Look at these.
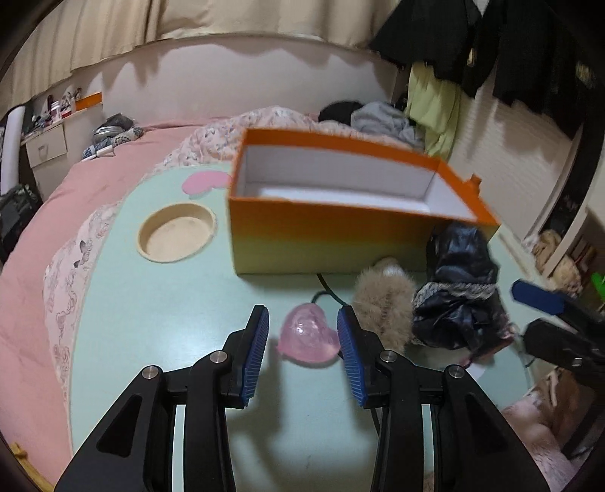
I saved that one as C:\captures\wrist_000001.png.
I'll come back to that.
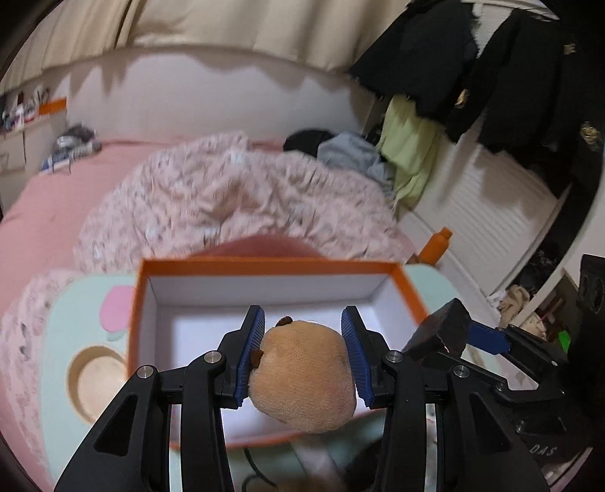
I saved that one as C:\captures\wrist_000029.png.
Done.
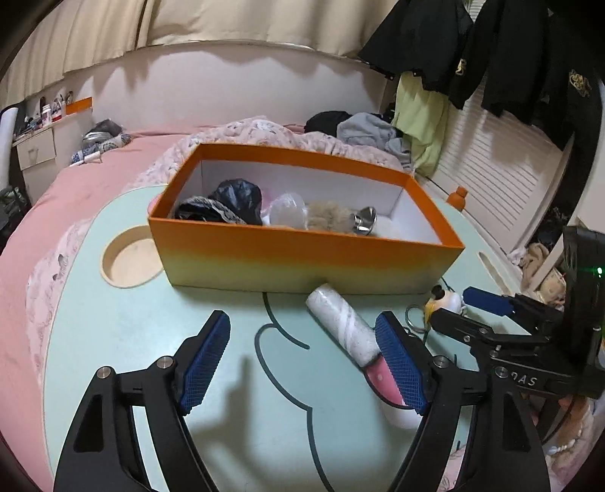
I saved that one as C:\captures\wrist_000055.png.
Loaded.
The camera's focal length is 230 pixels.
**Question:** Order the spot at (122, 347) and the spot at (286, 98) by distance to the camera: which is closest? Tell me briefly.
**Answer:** Closer: the spot at (122, 347)

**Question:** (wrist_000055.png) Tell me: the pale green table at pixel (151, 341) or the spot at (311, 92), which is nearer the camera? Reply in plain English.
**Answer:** The pale green table at pixel (151, 341), by the look of it.

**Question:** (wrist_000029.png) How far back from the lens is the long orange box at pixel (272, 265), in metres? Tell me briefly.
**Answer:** About 0.186 meters.

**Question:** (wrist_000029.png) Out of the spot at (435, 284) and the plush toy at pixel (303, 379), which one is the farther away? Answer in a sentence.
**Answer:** The spot at (435, 284) is further away.

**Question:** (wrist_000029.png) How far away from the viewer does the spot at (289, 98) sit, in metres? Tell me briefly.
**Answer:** About 1.065 meters.

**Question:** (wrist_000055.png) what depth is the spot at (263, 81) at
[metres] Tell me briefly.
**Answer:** Somewhere near 1.034 meters.

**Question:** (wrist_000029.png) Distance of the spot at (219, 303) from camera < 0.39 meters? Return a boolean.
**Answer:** True

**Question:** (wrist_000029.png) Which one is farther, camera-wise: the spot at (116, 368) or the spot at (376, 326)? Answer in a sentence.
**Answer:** My answer is the spot at (376, 326).

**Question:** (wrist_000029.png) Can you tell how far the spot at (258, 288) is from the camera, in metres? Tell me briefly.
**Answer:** Estimated at 0.197 meters.

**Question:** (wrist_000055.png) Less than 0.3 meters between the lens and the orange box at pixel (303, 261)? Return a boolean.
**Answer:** True

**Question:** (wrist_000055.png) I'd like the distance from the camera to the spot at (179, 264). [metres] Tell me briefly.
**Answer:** 0.147 meters from the camera.

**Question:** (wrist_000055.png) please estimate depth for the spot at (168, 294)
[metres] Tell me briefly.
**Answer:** 0.161 meters from the camera.

